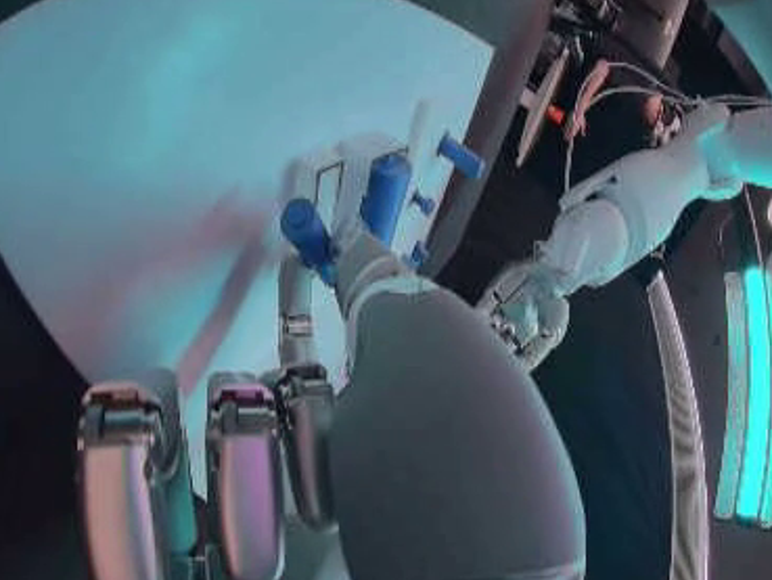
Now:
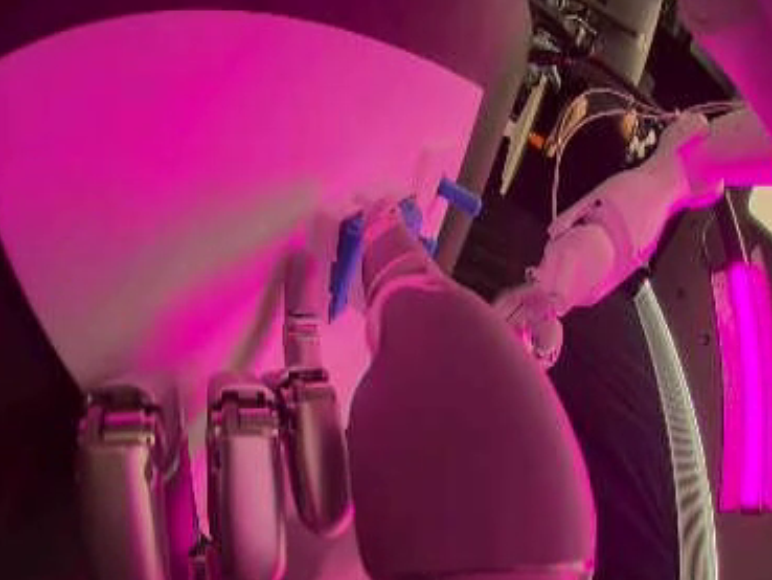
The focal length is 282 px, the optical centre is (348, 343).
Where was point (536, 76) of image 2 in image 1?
[558, 48]
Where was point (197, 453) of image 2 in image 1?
hidden
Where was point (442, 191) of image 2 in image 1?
[445, 151]
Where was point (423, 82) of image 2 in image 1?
[423, 34]
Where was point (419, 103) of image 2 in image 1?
[418, 56]
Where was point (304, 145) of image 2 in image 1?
[282, 93]
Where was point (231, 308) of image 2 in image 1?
[206, 259]
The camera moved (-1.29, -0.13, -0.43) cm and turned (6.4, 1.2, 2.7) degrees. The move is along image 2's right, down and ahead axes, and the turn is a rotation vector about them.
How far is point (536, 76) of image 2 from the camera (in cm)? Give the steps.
In image 1: (558, 48)
Lens distortion: too large to triangulate
Depth ~ 103.3 cm
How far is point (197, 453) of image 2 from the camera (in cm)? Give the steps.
In image 1: hidden, so can't triangulate
Depth ~ 12.7 cm
